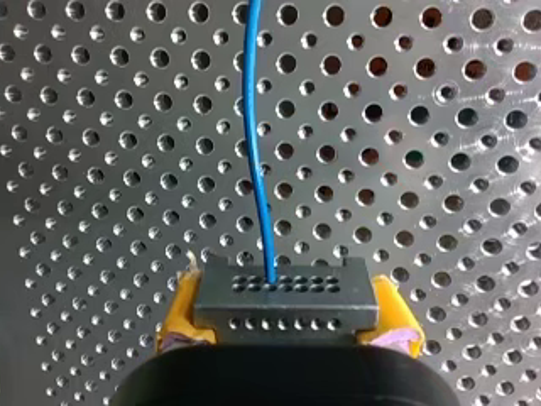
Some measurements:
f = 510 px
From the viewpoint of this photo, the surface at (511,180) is 229 millimeters away.
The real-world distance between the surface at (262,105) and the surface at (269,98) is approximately 4 millimeters.
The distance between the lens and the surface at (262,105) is 239 millimeters.
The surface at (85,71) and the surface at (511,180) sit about 207 millimeters from each other.
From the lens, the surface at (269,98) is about 238 millimeters away.
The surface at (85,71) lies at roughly 251 millimeters from the camera.
